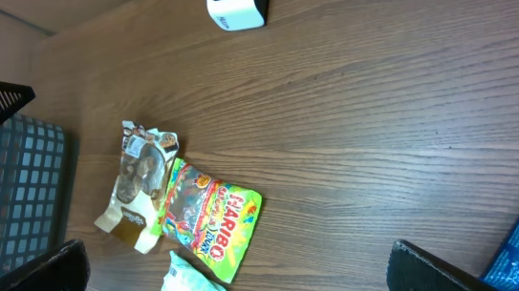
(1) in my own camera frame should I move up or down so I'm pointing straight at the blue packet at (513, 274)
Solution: Down.
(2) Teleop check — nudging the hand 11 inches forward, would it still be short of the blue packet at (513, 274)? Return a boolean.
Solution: False
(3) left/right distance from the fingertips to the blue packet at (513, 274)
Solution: Roughly 10.0 inches to the right.
